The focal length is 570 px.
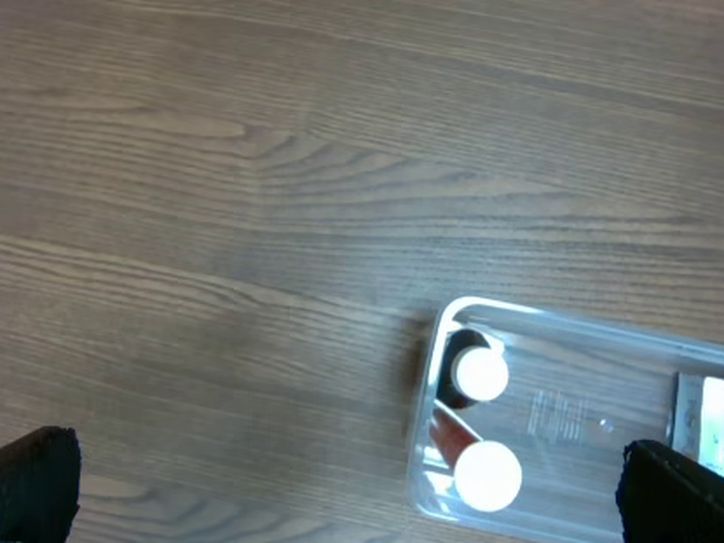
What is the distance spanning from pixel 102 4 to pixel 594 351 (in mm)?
480

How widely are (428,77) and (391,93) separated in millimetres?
33

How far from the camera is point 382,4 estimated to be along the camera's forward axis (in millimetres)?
463

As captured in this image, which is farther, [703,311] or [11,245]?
[703,311]

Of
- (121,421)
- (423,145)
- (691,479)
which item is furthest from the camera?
(423,145)

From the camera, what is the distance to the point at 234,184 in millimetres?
439

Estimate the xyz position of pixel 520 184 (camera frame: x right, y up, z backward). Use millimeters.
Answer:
(126, 70, -454)

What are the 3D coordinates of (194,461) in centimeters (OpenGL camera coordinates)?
(-12.3, -13.9, -41.5)

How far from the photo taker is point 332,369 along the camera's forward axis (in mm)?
429

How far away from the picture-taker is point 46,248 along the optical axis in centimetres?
42.4

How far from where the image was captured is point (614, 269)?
17.79 inches

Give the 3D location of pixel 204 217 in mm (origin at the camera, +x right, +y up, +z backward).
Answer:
(-122, 42, -435)

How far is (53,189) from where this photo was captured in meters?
0.429

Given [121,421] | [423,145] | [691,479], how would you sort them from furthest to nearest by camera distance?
[423,145], [121,421], [691,479]

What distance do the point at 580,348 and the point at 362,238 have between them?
0.619 ft

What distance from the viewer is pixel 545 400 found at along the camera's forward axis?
17.17 inches

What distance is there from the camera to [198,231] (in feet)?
1.422

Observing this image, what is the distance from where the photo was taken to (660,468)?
0.086 metres

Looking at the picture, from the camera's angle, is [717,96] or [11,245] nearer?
[11,245]

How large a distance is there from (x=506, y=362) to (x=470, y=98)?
21.2cm

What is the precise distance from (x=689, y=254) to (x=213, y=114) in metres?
0.396

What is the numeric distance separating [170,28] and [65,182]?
14.9cm
